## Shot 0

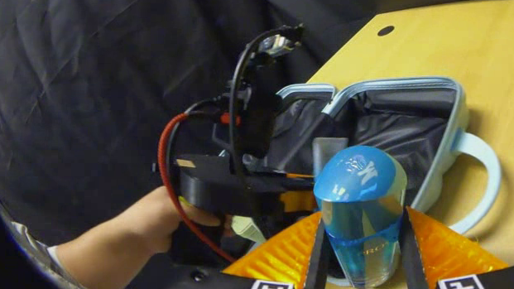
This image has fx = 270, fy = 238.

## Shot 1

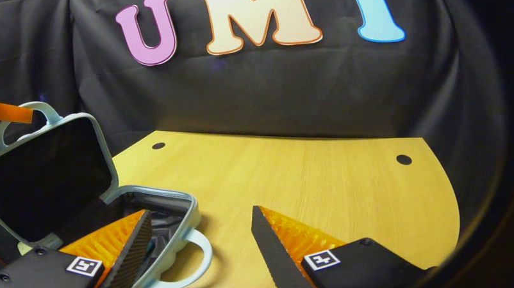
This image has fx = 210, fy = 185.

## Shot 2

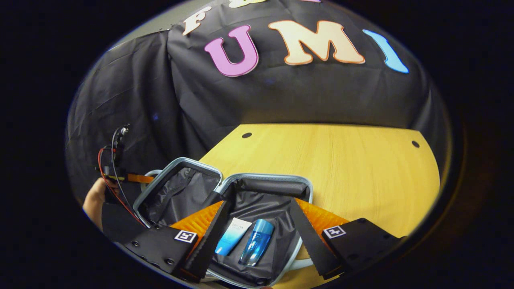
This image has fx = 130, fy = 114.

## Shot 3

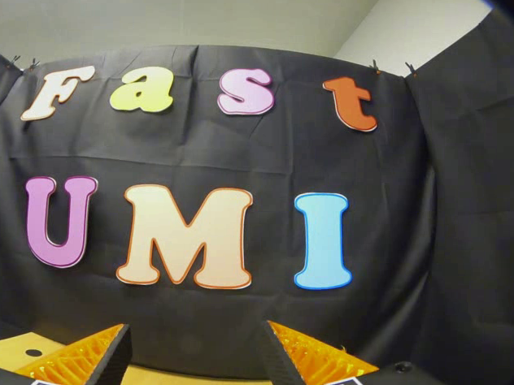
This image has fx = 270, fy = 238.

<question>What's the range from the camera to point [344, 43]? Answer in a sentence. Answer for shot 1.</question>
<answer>It's about 0.535m away.</answer>
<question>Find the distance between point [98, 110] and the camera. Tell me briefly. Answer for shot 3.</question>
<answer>0.756m or so.</answer>
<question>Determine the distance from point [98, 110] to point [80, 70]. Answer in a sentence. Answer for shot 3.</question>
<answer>My estimate is 0.330m.</answer>
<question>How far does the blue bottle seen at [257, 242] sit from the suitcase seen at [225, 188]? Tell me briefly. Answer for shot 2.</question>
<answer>0.171m or so.</answer>
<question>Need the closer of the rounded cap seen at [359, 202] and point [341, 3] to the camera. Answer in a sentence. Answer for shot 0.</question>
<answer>The rounded cap seen at [359, 202] is closer.</answer>
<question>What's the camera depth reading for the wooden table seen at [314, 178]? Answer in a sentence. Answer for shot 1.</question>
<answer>It's roughly 0.529m from the lens.</answer>
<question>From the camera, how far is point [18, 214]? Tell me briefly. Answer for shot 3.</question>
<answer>0.592m from the camera.</answer>
